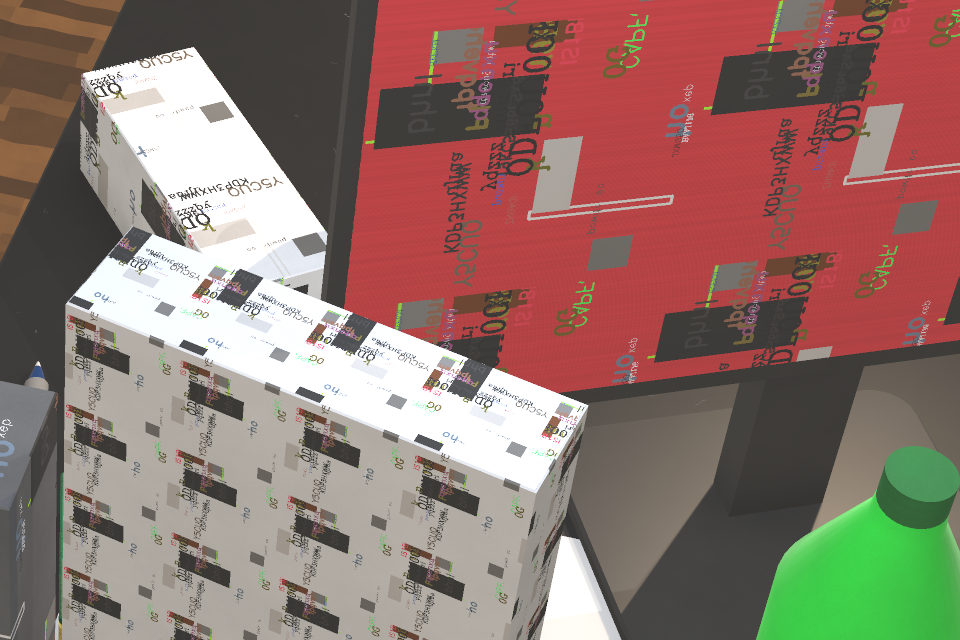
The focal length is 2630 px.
From where this photo was taken, how far away is the box located at (194,170)? Maybe 4.8 ft.
From the camera's point of view, is point (320,579) more than 5.7 ft away? (Y/N) N
Please report the distance between the lens and point (767,275). Point (767,275) sits about 4.2 ft away.
Which is nearer to the camera, would you say: point (670,122) or point (682,511)? Point (670,122) is closer.
